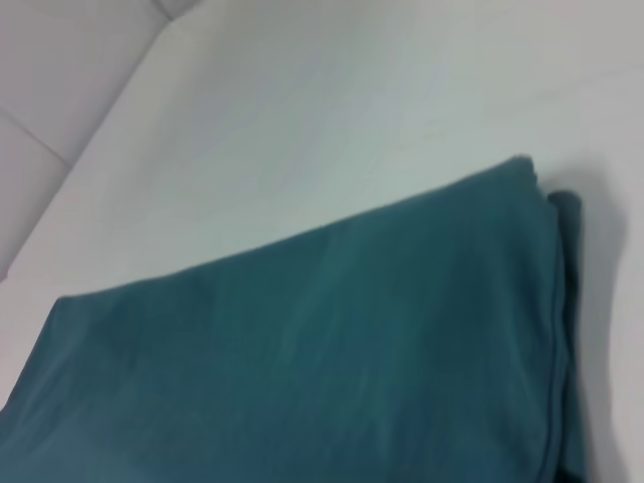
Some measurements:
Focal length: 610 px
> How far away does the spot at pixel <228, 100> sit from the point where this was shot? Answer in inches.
Approximately 29.5 inches.
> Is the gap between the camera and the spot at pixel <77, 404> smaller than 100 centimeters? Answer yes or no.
Yes
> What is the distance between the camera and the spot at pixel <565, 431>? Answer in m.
0.252 meters.
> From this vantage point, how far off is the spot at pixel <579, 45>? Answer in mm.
Somewhere near 397 millimeters.
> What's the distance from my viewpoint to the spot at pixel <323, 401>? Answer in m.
I'd say 0.345 meters.
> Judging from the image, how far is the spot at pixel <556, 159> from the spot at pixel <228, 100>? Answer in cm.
Around 49.0 centimeters, point to point.
